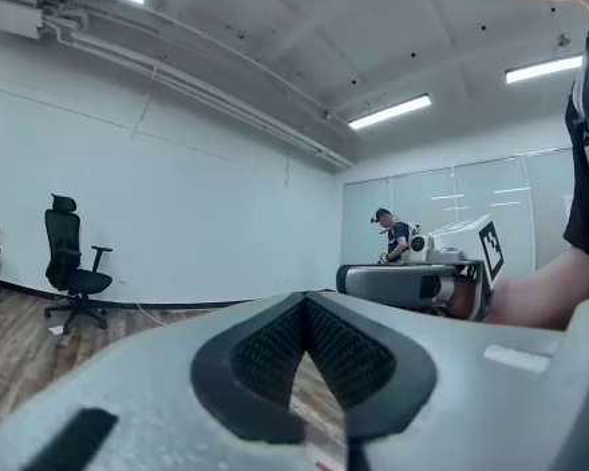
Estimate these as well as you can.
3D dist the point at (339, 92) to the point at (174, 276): 3.89 metres.
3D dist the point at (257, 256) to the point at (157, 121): 2.42 metres.
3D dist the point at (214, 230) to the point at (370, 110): 3.37 metres.
